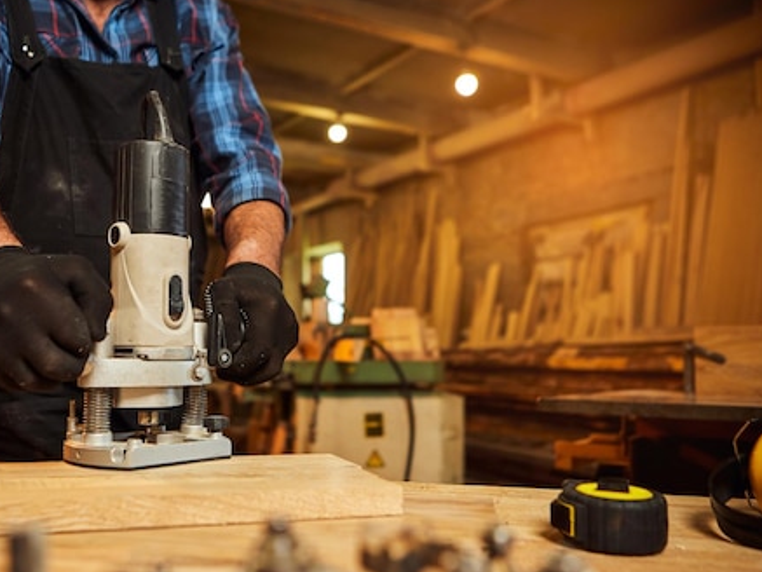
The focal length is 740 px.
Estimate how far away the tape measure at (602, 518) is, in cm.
79.9
